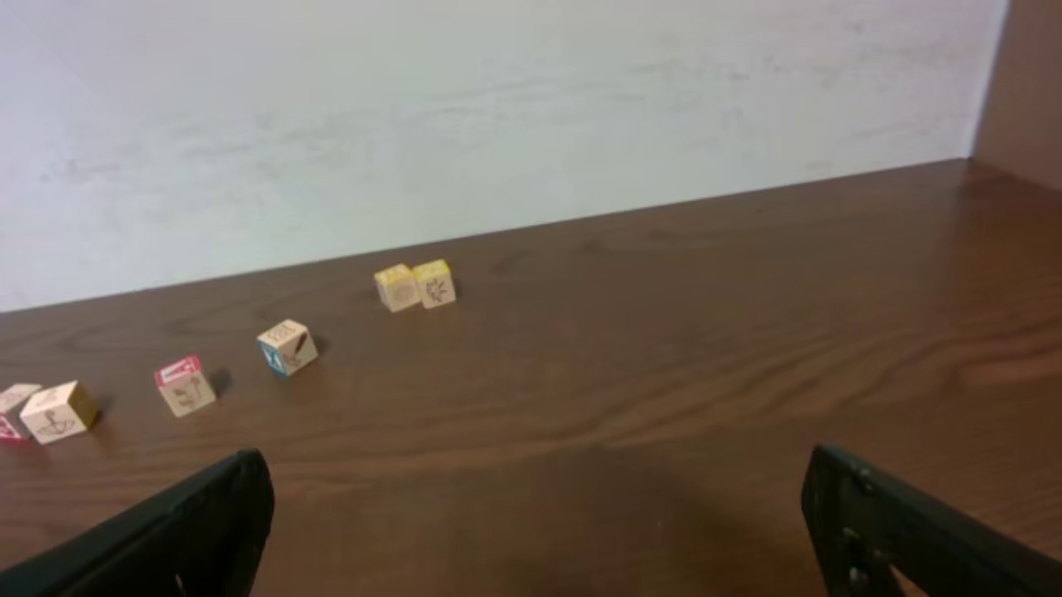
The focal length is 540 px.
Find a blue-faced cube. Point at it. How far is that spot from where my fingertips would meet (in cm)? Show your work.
Where the fingertips would meet: at (524, 493), depth: about 9.5 cm
Blue-faced cube: at (286, 347), depth: about 41.4 cm
Ahead = object depth - fingertip depth = 41.4 - 9.5 = 31.9 cm
Right of the fingertips: about -18.5 cm
Down from the fingertips: about 0.5 cm
Distance = sqrt(ahead^2 + right^2 + down^2) = sqrt(31.9^2 + (-18.5)^2 + 0.5^2) = 36.9 cm
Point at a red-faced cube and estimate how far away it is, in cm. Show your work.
Pixel: (185, 385)
Edges: (173, 363), (196, 410)
Size in the image = sqrt((196 - 173)^2 + (410 - 363)^2) = 52 px
Real size: about 4.0 cm
Distance = focal length * real size / size in the image = 540 * 4.0 / 52 = 41.5 cm
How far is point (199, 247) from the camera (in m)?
0.590
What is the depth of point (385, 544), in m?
0.284
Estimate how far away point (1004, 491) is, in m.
0.259
